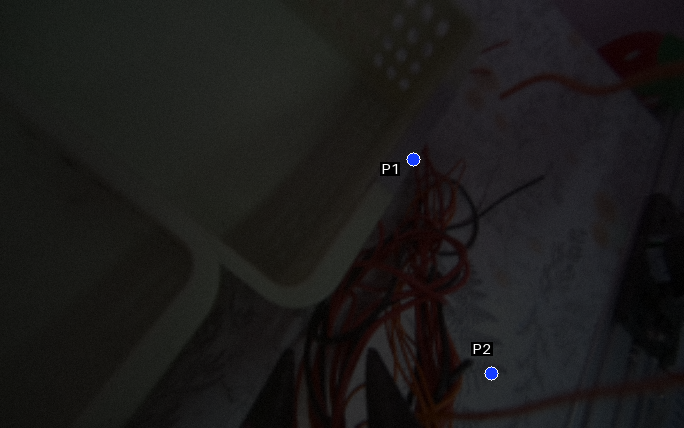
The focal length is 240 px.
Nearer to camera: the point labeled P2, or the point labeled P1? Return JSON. {"answer": "point labeled P1"}
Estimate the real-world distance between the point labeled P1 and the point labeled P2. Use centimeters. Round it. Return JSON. {"answer_cm": 19}
